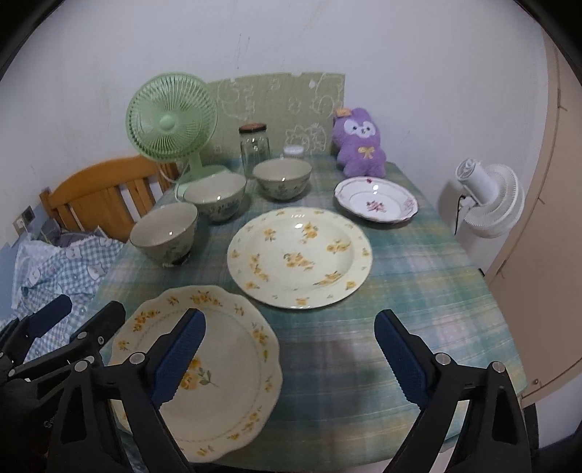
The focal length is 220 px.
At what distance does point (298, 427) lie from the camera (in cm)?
17.5

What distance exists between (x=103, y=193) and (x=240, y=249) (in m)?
0.83

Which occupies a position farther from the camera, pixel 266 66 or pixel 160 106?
pixel 266 66

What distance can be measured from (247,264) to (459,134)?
2.800 feet

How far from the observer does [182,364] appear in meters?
0.08

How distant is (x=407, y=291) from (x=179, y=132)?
517 mm

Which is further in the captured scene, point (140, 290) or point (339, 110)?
point (339, 110)

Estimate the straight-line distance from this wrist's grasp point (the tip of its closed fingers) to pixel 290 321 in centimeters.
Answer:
15.3

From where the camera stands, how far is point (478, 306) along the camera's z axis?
0.818 ft

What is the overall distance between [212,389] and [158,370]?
0.18 m

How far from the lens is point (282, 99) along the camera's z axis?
21.54 inches

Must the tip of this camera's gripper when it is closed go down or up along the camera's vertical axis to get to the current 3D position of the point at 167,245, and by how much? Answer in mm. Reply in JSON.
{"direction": "up", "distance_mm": 42}

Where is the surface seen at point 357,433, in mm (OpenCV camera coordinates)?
(68, 186, 163)

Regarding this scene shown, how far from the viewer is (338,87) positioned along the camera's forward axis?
0.52m

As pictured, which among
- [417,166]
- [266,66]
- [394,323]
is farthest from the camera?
[417,166]

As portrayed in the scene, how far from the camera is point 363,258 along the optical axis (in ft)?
0.99

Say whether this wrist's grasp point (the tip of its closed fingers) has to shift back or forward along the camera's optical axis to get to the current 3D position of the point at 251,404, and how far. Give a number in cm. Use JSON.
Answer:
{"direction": "forward", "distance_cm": 5.2}

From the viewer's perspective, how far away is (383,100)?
53.3 centimetres

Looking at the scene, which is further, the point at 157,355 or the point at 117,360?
the point at 117,360

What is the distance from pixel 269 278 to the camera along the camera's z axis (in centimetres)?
31.0

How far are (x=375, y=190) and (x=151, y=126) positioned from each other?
52.8 cm

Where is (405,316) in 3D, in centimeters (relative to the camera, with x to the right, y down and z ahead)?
(15.4, 8.9, 26.1)

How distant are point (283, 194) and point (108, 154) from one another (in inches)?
29.79

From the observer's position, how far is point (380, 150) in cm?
53.1

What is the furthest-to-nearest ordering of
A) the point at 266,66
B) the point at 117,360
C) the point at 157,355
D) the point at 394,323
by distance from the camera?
the point at 266,66, the point at 117,360, the point at 394,323, the point at 157,355

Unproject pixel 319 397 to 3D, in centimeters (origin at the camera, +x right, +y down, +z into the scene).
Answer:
(3.1, 15.6, 19.9)

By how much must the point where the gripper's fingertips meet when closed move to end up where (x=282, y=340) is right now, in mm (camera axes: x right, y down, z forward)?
(-10, 72, 124)
